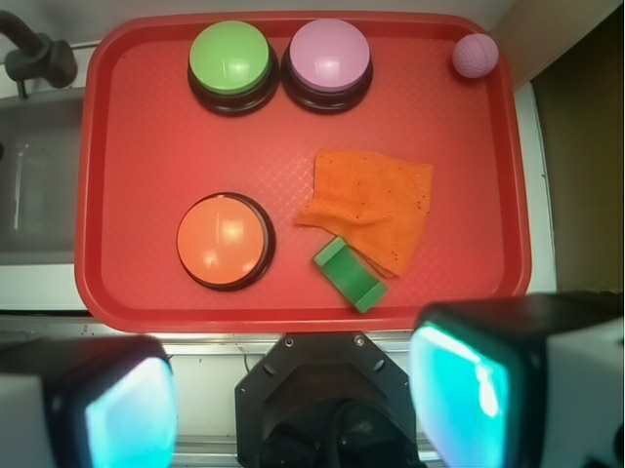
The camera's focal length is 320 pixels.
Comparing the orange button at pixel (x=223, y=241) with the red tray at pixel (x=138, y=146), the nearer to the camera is the orange button.
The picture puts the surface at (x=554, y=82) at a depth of 277 millimeters.
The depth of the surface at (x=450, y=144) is 297 millimeters.
